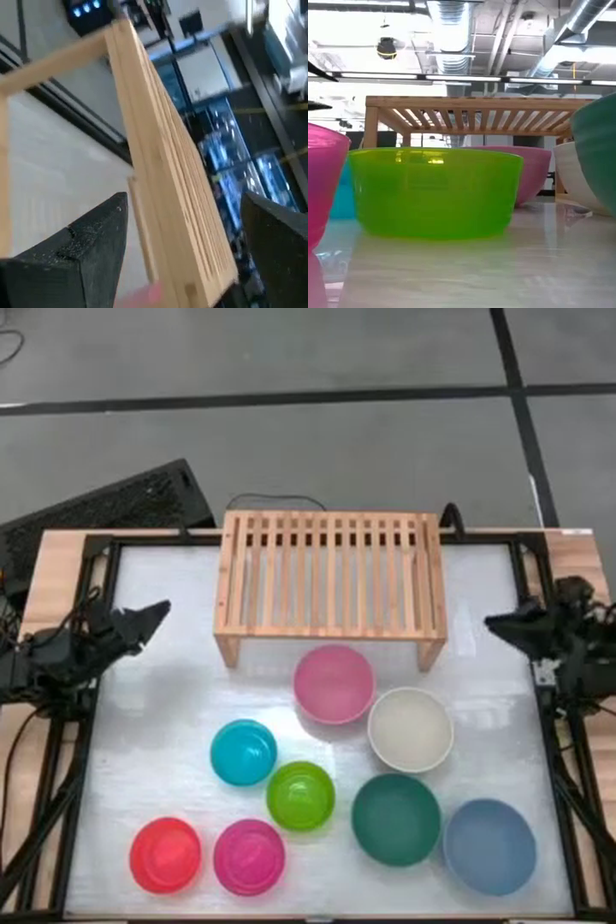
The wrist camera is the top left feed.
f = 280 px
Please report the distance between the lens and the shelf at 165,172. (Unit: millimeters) Roughly 205 millimeters
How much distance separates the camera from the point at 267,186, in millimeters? Roughly 4229 millimeters
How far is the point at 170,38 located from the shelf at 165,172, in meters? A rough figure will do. Roughly 4.82 meters
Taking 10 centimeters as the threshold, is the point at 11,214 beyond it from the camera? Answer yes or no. Yes
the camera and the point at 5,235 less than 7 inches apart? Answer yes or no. No
